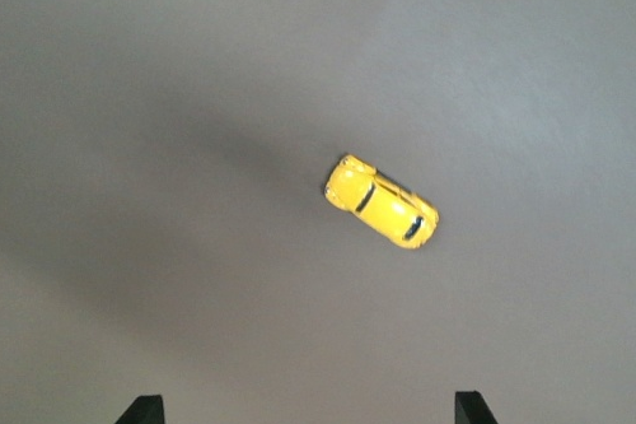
The in-plane displacement between the gripper axis and the yellow beetle car seen at (356, 189) amounts to 1.0 inches to the right and 2.2 inches up.
